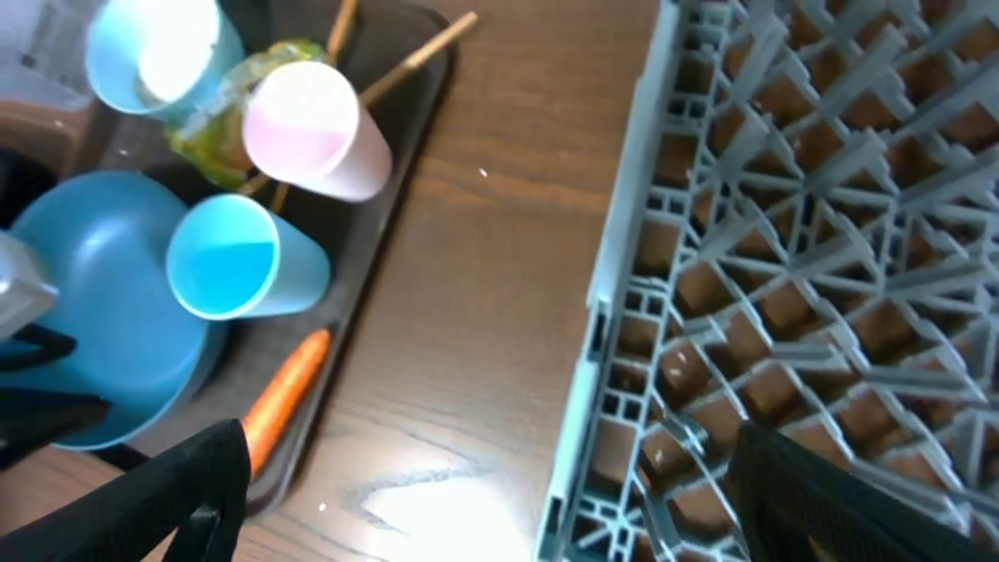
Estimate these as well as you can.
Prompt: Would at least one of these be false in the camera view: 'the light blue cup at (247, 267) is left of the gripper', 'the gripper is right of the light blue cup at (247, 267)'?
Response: No

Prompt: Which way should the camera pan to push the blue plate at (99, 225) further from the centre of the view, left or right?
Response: Right

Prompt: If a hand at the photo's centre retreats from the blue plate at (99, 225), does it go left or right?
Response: Right

